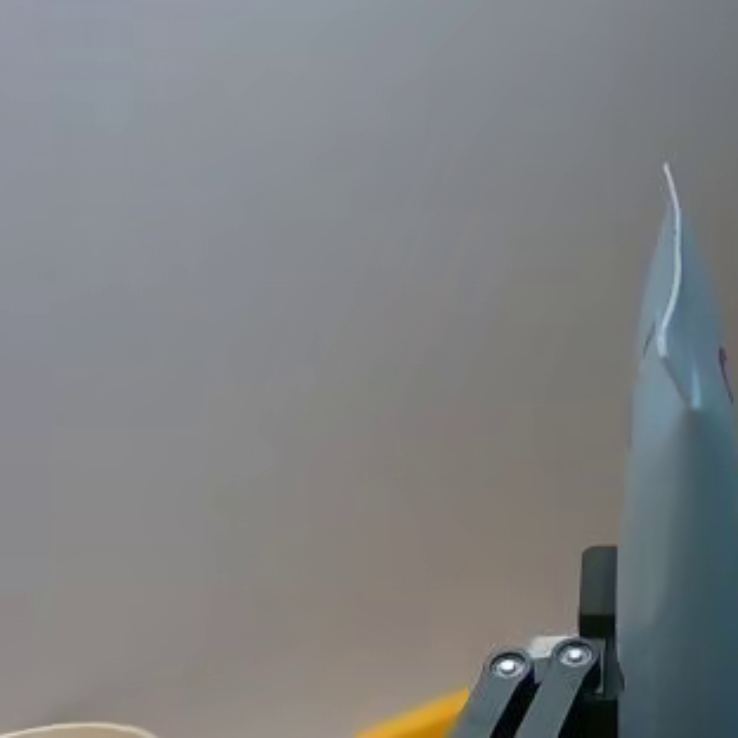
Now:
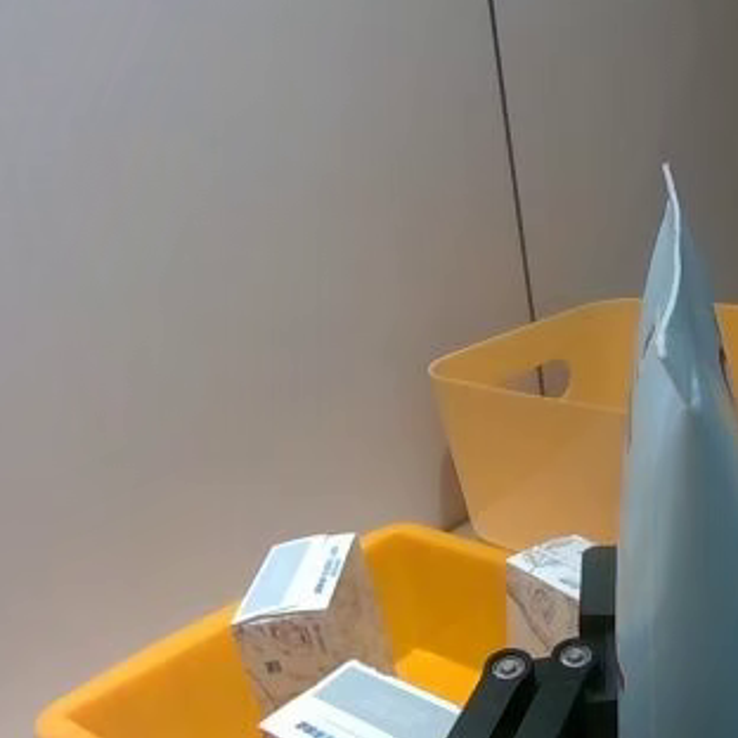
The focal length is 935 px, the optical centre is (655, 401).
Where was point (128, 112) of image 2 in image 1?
[475, 243]
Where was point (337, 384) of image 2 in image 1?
[585, 494]
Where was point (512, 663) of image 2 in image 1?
on the gripper
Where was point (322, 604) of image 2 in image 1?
hidden
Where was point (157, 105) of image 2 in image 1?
[497, 239]
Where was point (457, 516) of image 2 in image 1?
hidden
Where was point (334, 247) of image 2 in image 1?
[606, 372]
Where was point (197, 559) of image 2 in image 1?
[445, 632]
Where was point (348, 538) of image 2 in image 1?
hidden
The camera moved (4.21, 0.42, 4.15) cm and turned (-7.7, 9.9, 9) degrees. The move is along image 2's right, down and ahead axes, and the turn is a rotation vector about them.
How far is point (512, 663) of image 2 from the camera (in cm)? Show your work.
Same point in image 1: it moves with the camera, so can't triangulate
Depth by eye: about 15.6 cm
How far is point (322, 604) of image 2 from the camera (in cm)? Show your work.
Same point in image 1: hidden, so can't triangulate
Depth by eye: about 33.1 cm
